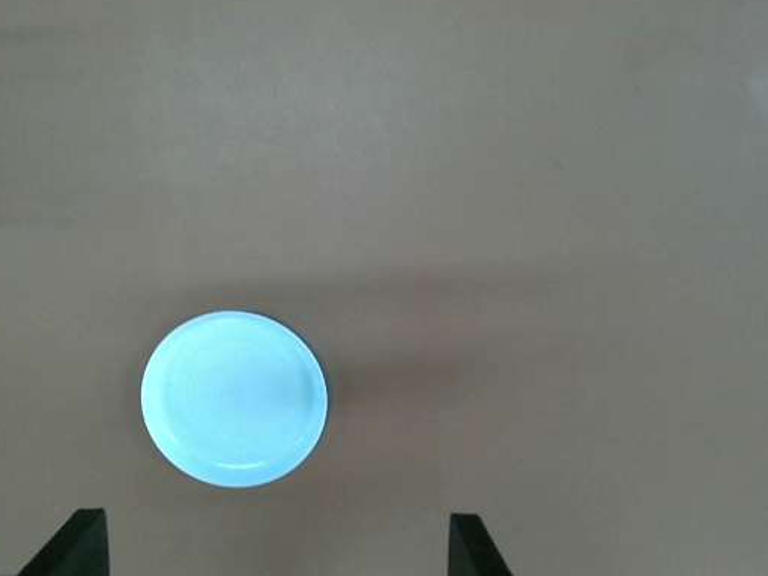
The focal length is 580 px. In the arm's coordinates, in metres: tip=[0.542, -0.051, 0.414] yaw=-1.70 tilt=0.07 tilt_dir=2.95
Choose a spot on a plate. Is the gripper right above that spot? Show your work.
Plate: pixel (233, 399)
Where the gripper would land: (308, 298)
Gap right in the image ~ -0.079 m
Gap up in the image ~ -0.102 m
Image right, in the arm's axes = (cos(yaw), sin(yaw)) = (cos(-1.70), sin(-1.70)) = (-0.129, -0.992)
Image up, in the arm's axes = (-sin(yaw), cos(yaw)) = (0.992, -0.129)
Move = gap right * image right + gap up * image up = -0.079 * (-0.129, -0.992) + (-0.102) * (0.992, -0.129) = (-0.091, 0.092) m
New position = tip + move = (0.542, -0.051) + (-0.091, 0.092) = (0.451, 0.041) m
Distance to move = sqrt((-0.091)**2 + 0.092**2) = 0.129 m
Lined up (within 0.02 m)? 0.129 >= 0.02, so no
